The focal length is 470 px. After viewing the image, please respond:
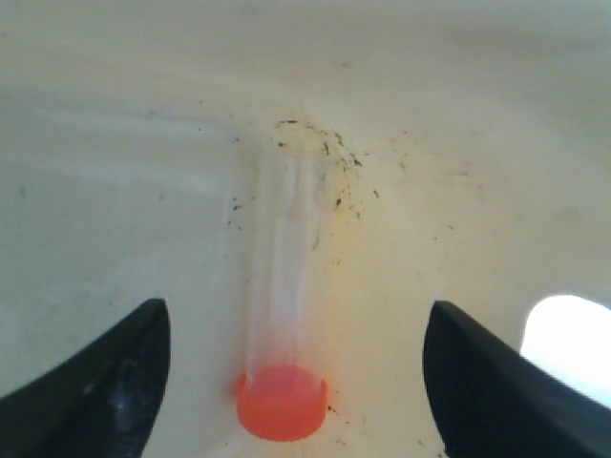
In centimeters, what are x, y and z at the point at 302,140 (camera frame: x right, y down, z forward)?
(-0.1, -2.5, 17.4)

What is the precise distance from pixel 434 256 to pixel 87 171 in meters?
0.109

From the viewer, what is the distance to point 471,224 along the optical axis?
12.9cm

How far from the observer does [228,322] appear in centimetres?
17.7

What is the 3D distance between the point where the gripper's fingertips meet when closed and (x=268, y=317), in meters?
0.063

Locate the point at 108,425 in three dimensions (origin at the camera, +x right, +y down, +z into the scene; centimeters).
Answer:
(-3.4, 3.7, 8.2)

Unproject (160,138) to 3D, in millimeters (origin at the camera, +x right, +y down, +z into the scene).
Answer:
(-46, -23, 153)

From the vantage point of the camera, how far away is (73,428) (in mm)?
68

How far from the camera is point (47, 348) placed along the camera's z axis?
0.485 feet

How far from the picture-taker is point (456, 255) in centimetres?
13.5

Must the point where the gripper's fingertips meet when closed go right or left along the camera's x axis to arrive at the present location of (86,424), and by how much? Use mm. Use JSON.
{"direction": "left", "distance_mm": 33}

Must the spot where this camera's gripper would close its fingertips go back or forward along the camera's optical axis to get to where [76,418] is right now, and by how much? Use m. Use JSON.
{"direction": "back", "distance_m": 0.051}

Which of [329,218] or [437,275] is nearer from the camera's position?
[437,275]

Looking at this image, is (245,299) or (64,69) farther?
(245,299)

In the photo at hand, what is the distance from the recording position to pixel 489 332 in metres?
0.100

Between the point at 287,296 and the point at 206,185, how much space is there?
5.4cm

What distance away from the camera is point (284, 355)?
0.184 m

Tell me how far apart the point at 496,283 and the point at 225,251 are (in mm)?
92

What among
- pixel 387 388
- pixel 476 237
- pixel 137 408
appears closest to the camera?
pixel 137 408

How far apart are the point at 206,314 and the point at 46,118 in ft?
0.273

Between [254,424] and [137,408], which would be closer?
[137,408]

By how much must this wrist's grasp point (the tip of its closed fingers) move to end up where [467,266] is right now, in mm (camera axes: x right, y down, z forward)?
(46, -16, 13)

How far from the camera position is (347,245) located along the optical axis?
17.6 centimetres

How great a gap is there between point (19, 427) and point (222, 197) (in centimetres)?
10.9

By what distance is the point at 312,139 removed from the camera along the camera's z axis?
0.173 meters

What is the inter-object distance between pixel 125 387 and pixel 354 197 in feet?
0.340

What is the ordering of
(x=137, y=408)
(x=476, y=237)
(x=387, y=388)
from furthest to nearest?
1. (x=387, y=388)
2. (x=476, y=237)
3. (x=137, y=408)
